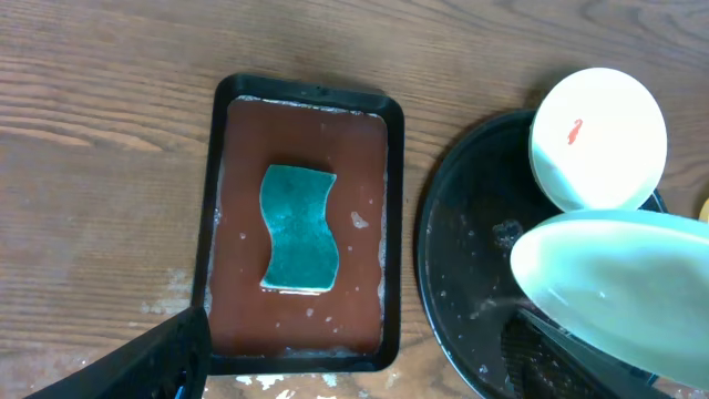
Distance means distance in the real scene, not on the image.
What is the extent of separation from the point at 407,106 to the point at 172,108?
0.825 feet

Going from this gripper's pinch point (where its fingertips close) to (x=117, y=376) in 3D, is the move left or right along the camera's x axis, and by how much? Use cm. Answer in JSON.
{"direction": "left", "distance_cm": 4.0}

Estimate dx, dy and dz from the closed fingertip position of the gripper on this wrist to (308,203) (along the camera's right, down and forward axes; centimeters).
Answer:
(-4.6, -3.1, 25.2)

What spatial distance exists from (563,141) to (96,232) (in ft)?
1.68

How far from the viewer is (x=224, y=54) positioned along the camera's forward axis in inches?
14.89

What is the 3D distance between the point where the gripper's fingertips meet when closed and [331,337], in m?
0.28

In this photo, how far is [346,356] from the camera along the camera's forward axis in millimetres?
353

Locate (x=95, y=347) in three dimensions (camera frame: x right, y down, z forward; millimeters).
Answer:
(-226, 127, 307)

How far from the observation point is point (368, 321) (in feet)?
1.20

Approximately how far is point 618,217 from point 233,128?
1.138ft

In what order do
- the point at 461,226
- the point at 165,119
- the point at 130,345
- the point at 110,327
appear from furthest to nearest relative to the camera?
1. the point at 461,226
2. the point at 165,119
3. the point at 110,327
4. the point at 130,345

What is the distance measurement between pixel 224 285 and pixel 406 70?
1.022 ft

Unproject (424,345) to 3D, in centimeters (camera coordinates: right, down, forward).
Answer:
(7.1, 15.3, 37.9)

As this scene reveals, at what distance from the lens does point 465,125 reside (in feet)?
1.43

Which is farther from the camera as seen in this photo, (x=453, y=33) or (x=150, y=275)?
(x=453, y=33)

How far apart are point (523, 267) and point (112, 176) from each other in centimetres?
40.0

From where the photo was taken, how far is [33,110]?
12.82 inches

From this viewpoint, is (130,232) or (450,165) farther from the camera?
(450,165)

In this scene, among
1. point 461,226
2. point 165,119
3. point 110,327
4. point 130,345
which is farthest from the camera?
point 461,226

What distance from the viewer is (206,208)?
13.44 inches

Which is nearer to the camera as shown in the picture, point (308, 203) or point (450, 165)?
point (308, 203)

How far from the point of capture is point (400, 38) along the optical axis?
0.43 metres

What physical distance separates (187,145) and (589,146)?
0.47 meters

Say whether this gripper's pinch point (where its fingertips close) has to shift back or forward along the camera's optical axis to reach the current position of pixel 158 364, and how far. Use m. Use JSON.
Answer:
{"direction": "back", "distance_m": 0.023}

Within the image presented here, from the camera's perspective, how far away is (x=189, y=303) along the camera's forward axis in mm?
331

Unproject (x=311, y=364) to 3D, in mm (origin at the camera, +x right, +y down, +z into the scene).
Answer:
(-43, 156, 340)

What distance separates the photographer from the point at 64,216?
318 mm
